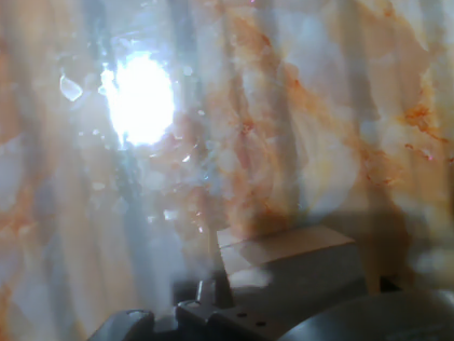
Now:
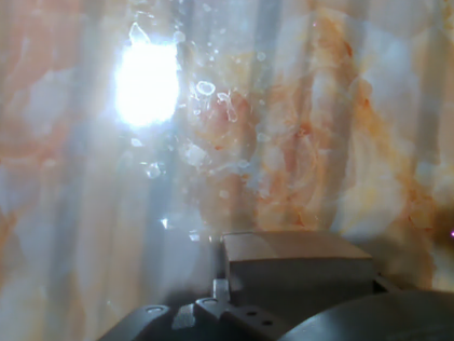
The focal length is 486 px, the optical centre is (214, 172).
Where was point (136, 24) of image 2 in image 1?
[63, 77]
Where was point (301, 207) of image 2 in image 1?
[266, 197]
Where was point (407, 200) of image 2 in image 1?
[360, 160]
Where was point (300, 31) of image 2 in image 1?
[216, 37]
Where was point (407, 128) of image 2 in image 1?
[341, 95]
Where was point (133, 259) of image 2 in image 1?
[128, 292]
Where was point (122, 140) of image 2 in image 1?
[84, 188]
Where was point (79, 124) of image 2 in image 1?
[40, 185]
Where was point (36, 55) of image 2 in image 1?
out of view
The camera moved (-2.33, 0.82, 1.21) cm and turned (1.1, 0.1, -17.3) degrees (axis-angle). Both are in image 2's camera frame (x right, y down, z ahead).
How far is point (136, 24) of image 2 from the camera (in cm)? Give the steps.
Same point in image 1: (63, 77)
Lens distortion: small
With the camera's turn undone = (63, 77) rotated by (-1.1, -0.1, 17.3) degrees = (96, 46)
Shift in x = 96 − 136 = -40 px
Pixels from centre = 96 − 214 = -118 px
Depth = (focal length × move right − pixels from centre × move ahead) / shift = (486 × (-2.33) − (-118) × 1.21) / (-40) = (-1132.38 − (-142.78)) / (-40) = -989.6 / (-40) = 24.7 cm
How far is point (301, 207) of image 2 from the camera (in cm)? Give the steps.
Same point in image 1: (266, 197)
Lens distortion: small
With the camera's turn undone = (266, 197) rotated by (-1.1, -0.1, 17.3) degrees = (254, 220)
Shift in x = 254 − 301 = -47 px
Pixels from centre = 254 − 214 = 40 px
Depth = (focal length × move right − pixels from centre × move ahead) / shift = (486 × (-2.33) − 40 × 1.21) / (-47) = (-1132.38 − 48.4) / (-47) = -1180.78 / (-47) = 25.1 cm
